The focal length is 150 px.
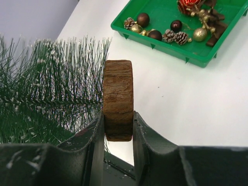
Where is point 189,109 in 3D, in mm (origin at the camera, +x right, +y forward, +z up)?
(171, 394, -40)

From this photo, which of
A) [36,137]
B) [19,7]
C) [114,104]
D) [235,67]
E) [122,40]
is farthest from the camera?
[19,7]

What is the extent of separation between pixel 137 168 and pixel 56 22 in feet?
3.16

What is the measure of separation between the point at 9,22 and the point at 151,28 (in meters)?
0.64

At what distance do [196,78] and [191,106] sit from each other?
0.08 metres

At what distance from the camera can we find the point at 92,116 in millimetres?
169

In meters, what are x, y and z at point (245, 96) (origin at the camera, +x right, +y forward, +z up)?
(0.287, 0.354, -0.005)

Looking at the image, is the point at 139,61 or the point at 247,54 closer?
the point at 247,54

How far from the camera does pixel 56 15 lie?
2.753 ft

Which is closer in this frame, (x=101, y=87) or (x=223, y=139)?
(x=101, y=87)

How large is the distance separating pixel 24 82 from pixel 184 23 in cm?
50.1

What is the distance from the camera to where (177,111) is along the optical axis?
0.40 metres

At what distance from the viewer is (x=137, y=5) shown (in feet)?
1.93

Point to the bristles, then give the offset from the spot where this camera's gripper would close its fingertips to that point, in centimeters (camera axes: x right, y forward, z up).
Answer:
(50, 89), offset (-7.5, 1.4, 2.6)

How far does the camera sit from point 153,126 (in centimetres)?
41.6

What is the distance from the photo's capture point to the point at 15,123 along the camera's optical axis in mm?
165

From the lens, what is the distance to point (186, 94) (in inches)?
16.20

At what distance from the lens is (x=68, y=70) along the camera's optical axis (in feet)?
0.54
